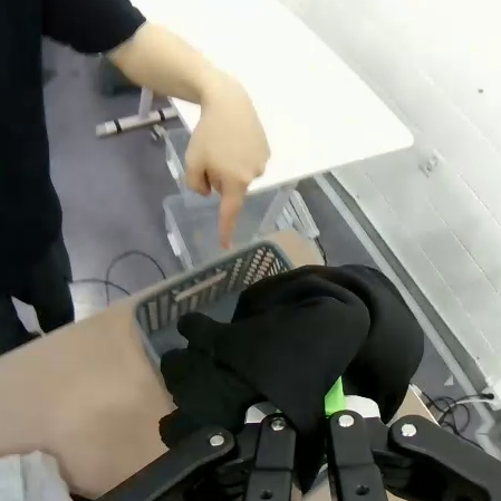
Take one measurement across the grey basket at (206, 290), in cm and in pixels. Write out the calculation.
True size ≈ 22.8 cm
Edges: (144, 335), (282, 251)
Size in pixels = √((282 − 144)² + (335 − 251)²) = 162 px
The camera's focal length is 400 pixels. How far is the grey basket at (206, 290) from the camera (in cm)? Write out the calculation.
Distance from the camera = focal length × true size / size in pixels = 400 × 22.8 / 162 = 56.3 cm
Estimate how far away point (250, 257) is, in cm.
56.3
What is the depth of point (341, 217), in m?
2.019
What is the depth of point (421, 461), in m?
0.092
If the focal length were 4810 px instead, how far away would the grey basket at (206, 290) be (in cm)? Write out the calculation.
Distance from the camera = focal length × true size / size in pixels = 4810 × 22.8 / 162 = 677.0 cm
